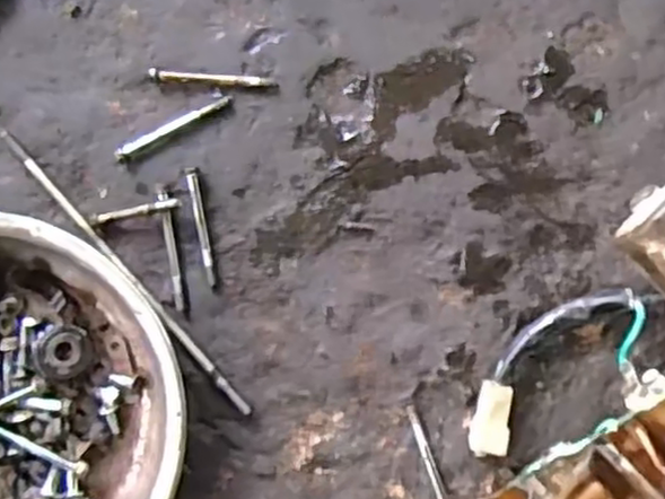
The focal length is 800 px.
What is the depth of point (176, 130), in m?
0.439
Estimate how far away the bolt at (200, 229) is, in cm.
43.4
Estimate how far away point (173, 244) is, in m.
0.430
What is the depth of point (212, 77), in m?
0.433
